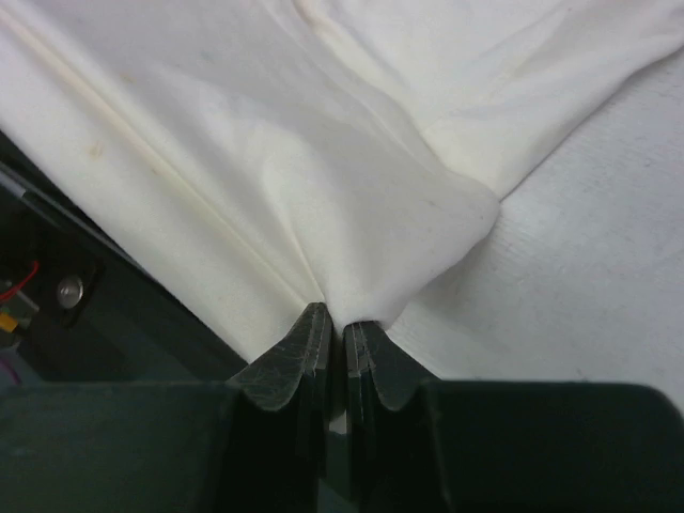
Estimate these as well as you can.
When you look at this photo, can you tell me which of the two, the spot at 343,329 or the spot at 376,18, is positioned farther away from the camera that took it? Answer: the spot at 376,18
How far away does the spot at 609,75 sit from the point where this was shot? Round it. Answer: 25 centimeters
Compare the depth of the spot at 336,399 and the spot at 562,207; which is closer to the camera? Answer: the spot at 336,399
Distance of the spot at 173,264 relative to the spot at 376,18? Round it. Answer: 24 centimeters
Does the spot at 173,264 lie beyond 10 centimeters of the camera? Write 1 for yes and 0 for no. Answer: 1
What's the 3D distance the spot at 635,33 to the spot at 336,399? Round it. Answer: 29 centimeters
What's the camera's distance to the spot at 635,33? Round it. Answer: 25 centimeters
